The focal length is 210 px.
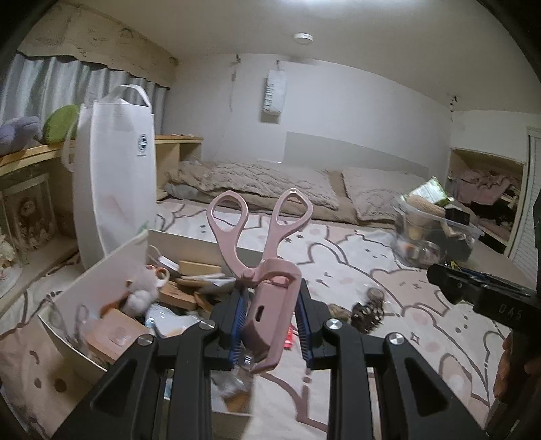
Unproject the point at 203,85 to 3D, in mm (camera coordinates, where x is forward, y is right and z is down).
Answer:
(1113, -445, -1008)

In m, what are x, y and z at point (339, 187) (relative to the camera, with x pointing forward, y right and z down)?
(1.155, 0.420, -0.262)

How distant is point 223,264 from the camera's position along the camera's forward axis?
40.6cm

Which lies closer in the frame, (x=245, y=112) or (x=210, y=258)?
(x=210, y=258)

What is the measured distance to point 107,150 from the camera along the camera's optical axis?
29.5 centimetres

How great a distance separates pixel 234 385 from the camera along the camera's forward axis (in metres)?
0.174

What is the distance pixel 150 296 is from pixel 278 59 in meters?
1.463

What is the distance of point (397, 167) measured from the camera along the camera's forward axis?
125.3cm

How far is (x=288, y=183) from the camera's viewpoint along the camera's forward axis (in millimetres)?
1010

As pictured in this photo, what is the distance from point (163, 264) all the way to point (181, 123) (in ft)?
4.116

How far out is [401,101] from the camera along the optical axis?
3.456 ft

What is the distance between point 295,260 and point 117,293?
0.471 m

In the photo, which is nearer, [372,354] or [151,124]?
[372,354]

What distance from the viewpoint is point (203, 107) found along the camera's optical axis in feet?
3.881

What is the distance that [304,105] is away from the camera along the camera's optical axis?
115.0 centimetres

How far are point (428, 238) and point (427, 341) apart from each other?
0.416 metres

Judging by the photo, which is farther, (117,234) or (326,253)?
(326,253)
